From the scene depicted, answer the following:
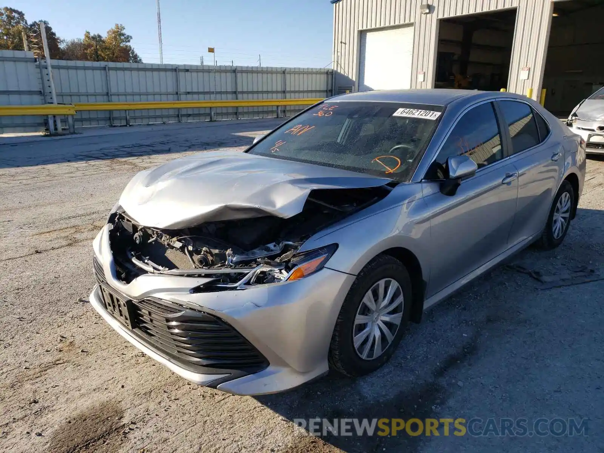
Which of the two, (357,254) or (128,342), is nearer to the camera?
(357,254)

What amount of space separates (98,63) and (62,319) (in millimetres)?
16451

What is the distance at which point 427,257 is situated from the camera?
299cm

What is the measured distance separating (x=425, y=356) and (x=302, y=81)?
72.2 ft

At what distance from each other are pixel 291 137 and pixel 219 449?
2550 millimetres

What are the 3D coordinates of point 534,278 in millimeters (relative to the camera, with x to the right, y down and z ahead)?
(2125, 477, 4238)

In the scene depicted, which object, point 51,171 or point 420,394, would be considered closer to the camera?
point 420,394

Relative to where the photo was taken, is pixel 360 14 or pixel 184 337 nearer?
pixel 184 337

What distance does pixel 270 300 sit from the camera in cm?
223

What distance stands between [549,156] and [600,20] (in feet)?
86.8

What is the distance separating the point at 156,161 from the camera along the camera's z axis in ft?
32.4

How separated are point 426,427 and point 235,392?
1035 mm

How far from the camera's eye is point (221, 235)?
109 inches

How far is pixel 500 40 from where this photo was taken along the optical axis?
90.6 ft

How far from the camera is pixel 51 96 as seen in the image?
15047mm

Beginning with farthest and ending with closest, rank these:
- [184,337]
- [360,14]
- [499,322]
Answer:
1. [360,14]
2. [499,322]
3. [184,337]

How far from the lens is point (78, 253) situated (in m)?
4.73

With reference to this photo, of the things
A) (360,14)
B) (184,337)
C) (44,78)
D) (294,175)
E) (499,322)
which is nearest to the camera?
(184,337)

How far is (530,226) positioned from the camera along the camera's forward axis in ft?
13.9

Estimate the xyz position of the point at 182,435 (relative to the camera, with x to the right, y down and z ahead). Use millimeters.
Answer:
(-613, 1069, 2375)

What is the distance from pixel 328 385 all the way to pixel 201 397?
0.75 metres

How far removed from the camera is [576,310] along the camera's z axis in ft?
12.1

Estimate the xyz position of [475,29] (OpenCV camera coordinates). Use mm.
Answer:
(9309, -10609, 24969)
